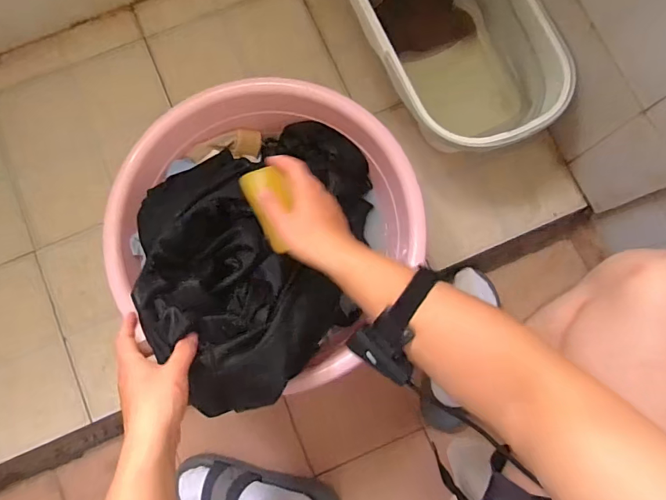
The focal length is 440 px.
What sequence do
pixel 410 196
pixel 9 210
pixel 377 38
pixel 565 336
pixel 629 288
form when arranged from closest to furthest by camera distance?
pixel 629 288 < pixel 565 336 < pixel 410 196 < pixel 377 38 < pixel 9 210

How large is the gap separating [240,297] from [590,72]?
0.577 metres

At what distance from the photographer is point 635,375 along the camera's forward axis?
0.382m

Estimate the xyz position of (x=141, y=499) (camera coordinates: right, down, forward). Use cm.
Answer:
(-14.9, 19.4, 34.5)

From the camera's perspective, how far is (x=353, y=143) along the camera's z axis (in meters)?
0.641

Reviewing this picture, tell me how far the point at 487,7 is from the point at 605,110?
0.274 meters

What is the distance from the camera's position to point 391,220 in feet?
2.129

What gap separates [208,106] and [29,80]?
0.436 m

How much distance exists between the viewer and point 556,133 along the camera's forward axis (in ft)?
2.516

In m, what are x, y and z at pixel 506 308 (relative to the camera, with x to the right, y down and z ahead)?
(0.321, 0.108, 0.821)

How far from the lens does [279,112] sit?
63.1cm

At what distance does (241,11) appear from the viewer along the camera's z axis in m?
0.829

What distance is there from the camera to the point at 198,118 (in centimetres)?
60.7

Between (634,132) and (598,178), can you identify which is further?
(598,178)

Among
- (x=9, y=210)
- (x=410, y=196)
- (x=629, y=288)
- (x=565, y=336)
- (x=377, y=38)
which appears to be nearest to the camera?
(x=629, y=288)

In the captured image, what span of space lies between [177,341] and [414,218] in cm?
33.2

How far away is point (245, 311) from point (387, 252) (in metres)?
0.262

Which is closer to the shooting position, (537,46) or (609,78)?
(609,78)

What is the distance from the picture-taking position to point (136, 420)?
1.261 ft

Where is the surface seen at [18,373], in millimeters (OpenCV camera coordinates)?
(-513, 201, 724)

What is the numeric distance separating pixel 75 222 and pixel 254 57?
0.428m

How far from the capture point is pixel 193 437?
77.4 cm

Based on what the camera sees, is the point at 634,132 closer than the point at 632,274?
No
